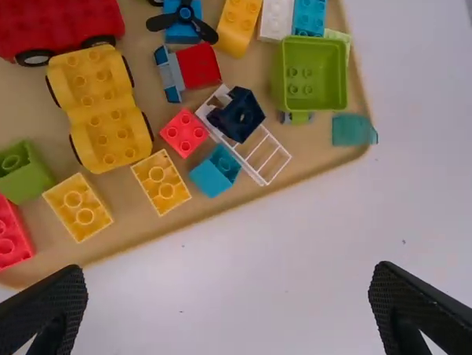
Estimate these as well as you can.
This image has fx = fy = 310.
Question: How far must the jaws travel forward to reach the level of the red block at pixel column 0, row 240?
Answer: 12.2 cm

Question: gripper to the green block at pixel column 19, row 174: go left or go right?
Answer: left

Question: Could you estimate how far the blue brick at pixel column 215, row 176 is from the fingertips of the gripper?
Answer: 17.6 cm

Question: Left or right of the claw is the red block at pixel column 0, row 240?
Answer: left

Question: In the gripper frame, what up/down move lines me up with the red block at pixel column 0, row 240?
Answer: down 8.4 cm

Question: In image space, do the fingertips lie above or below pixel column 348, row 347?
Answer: above

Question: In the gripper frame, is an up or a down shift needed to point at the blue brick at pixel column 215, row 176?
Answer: down

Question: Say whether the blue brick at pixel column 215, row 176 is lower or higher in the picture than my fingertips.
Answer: higher

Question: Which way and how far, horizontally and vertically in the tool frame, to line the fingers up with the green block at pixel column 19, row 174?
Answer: left 15.5 cm, then down 3.0 cm

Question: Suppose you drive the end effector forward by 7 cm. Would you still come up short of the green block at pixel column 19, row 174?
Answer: yep

